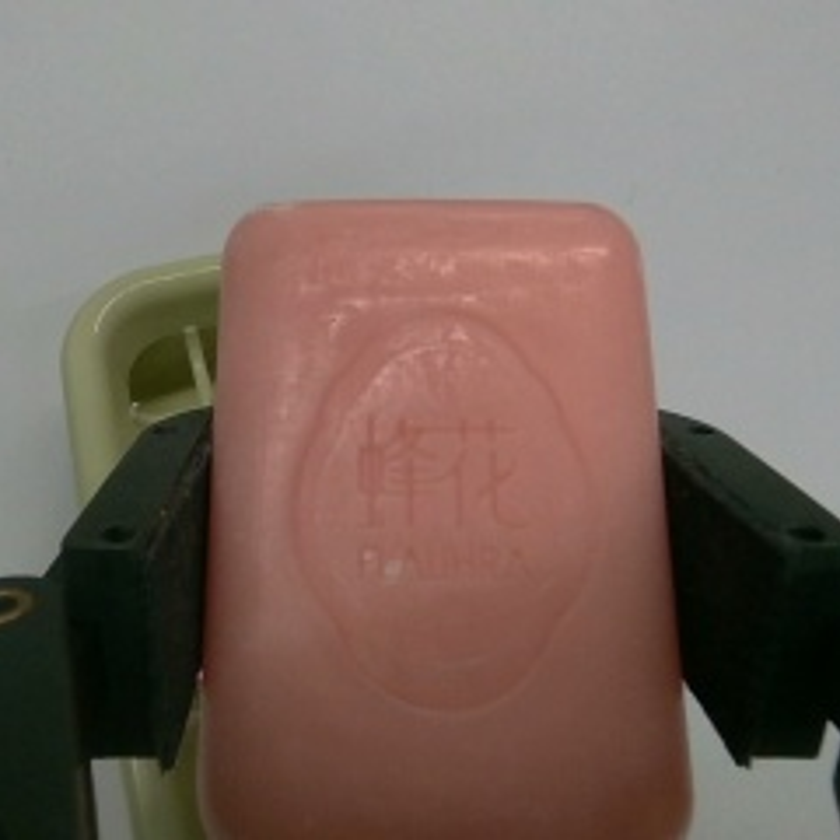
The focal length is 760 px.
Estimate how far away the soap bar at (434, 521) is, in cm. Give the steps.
Real size: about 4.9 cm
Edge pixels: (211, 521), (663, 521)
Size in the image = 663 - 211 = 452 px
Depth = focal length * real size / size in the image = 760 * 4.9 / 452 = 8.2 cm
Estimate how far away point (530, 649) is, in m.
0.076
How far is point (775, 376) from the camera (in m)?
0.183
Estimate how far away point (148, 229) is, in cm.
19.3
